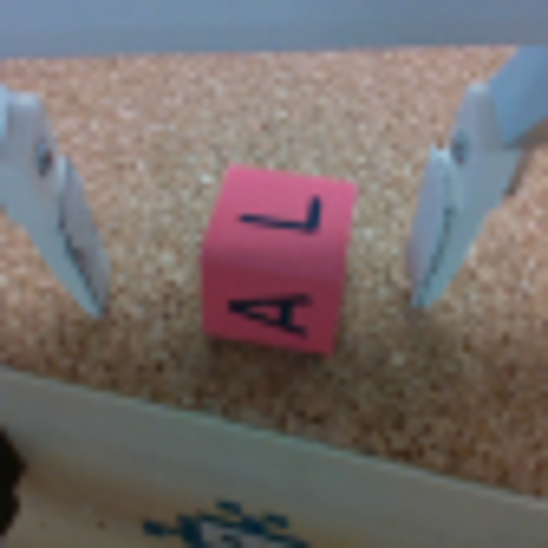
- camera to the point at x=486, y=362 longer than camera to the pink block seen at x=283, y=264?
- Yes
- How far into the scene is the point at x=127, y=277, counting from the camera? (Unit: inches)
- About 8.1 inches
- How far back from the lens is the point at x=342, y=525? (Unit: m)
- About 0.214 meters
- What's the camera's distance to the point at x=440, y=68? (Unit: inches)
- About 10.8 inches
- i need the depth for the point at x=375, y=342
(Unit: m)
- About 0.193 meters
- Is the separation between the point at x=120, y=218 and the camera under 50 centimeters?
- Yes
